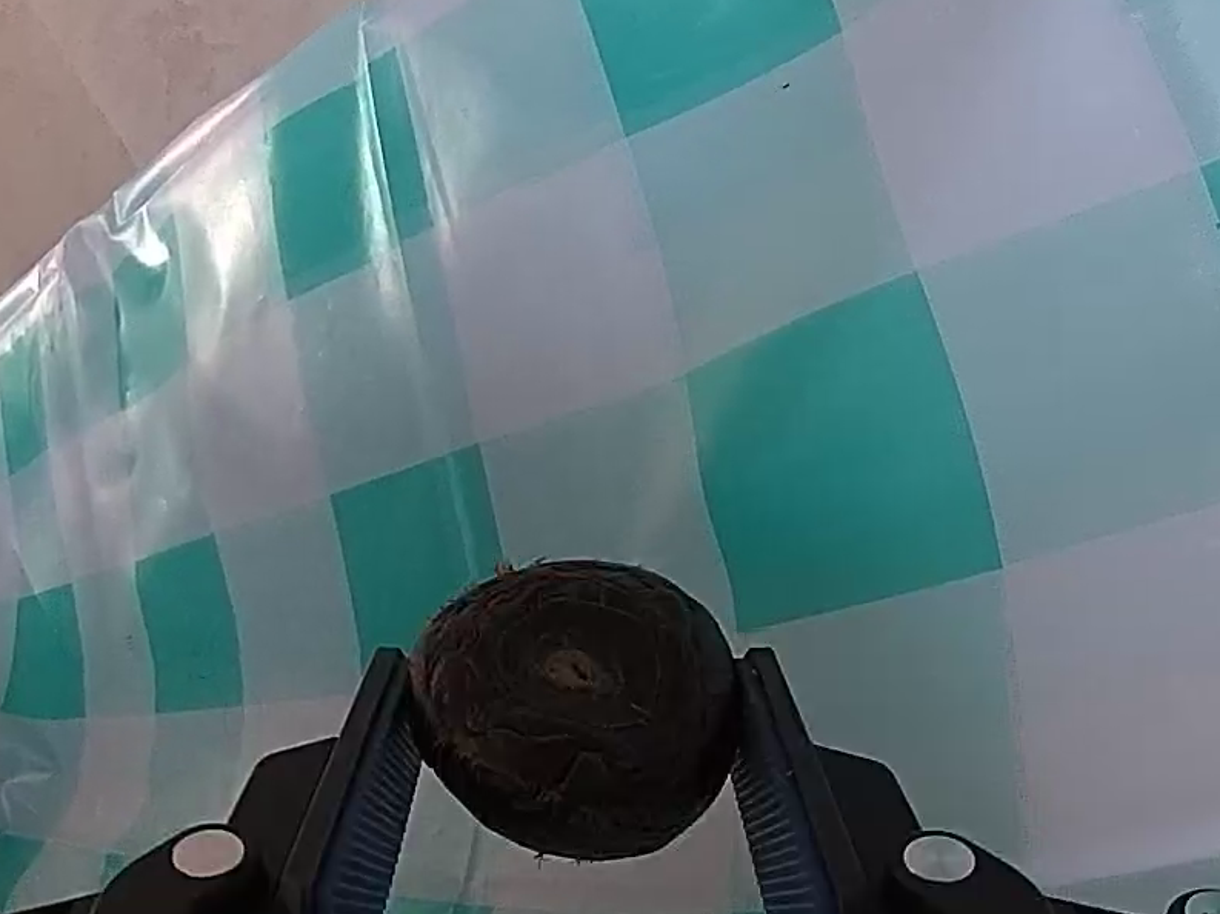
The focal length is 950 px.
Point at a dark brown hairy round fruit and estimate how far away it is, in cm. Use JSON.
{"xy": [580, 690], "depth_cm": 10.8}
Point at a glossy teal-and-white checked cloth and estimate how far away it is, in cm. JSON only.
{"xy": [1136, 203], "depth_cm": 14.0}
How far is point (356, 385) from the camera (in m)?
0.248
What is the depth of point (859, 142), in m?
0.173
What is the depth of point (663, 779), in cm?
10.3
